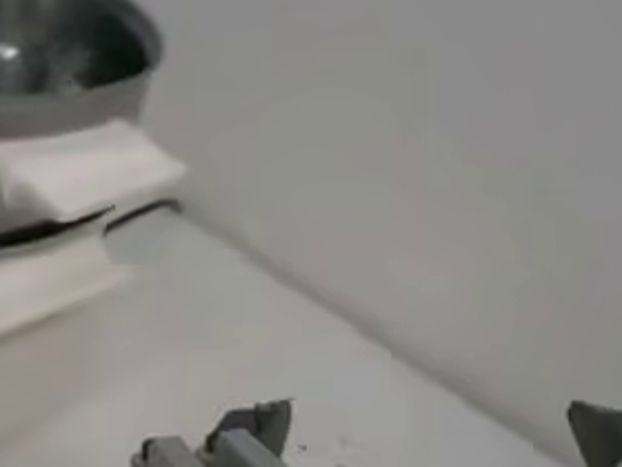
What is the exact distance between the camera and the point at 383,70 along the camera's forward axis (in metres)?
0.598

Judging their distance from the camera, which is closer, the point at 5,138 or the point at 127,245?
the point at 5,138

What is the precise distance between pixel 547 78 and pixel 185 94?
35.7 centimetres

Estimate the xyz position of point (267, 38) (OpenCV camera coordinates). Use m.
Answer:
(-0.035, -0.169, 0.656)

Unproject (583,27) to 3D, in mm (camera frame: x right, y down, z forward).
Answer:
(189, -143, 495)

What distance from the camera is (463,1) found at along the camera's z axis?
0.543 metres

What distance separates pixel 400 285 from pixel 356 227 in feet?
0.209

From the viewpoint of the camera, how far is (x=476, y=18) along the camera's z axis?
21.28 inches

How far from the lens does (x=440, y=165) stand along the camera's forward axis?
587 millimetres

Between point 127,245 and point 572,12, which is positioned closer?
point 572,12

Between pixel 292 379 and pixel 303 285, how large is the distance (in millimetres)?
117

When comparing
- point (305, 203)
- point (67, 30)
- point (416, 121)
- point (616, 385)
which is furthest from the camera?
point (305, 203)

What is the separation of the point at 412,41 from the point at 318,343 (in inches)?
9.69

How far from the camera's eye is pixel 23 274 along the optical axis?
342 millimetres

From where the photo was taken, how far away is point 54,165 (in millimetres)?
309

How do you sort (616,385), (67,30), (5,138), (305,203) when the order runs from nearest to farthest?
(5,138)
(67,30)
(616,385)
(305,203)

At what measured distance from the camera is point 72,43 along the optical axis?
1.576 ft

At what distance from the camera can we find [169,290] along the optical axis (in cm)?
56.5

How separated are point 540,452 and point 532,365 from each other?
0.073 m

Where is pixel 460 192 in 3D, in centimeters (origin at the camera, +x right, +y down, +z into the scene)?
(12.1, -3.3, 58.3)

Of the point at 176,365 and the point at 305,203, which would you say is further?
the point at 305,203

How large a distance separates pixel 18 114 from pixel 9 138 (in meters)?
0.011

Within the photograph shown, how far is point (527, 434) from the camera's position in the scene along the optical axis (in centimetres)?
55.1
